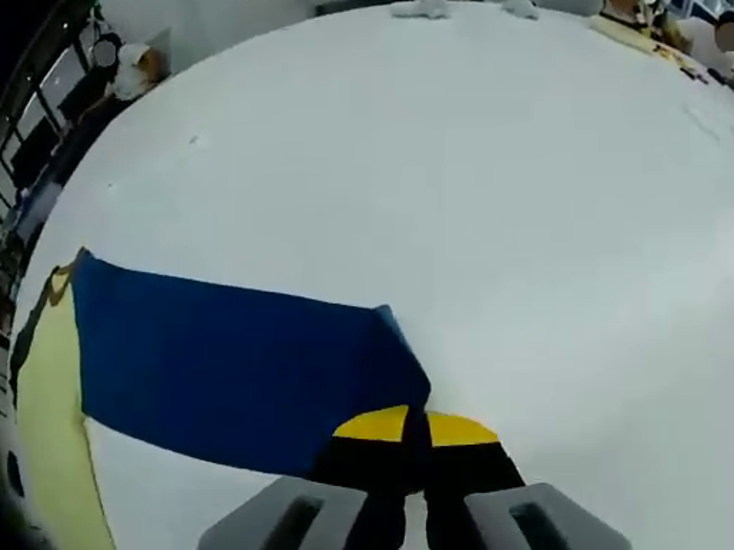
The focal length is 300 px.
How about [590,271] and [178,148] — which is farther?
[178,148]

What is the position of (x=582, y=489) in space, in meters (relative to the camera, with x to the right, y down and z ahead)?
(0.095, 0.104, 0.086)

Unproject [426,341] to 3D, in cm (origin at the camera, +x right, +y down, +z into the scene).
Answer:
(2.9, 3.2, 14.1)

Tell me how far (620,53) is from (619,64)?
0.402ft

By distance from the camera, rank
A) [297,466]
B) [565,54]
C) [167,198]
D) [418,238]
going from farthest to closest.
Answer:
[565,54], [167,198], [418,238], [297,466]

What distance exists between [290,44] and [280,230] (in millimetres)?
509

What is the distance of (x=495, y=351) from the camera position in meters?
0.131

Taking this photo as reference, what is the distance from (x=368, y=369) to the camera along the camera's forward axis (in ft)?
0.442

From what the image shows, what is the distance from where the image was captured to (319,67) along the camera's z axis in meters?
0.339

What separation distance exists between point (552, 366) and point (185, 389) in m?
0.202

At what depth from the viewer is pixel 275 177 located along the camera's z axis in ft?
0.739

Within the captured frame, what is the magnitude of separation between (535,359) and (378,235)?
0.111m

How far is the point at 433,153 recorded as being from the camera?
0.674 ft

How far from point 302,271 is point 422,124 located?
0.157 meters

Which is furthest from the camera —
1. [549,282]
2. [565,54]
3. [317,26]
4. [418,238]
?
[317,26]

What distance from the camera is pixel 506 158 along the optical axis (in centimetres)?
19.1

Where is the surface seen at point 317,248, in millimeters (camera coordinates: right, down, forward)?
(-31, -16, 181)

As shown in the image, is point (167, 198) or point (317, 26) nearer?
point (167, 198)

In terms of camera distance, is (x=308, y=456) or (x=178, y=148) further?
(x=178, y=148)

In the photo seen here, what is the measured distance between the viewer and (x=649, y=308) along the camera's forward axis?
11.7 centimetres

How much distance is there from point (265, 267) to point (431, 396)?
0.404ft

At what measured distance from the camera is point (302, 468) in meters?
0.118

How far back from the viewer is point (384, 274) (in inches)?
6.44
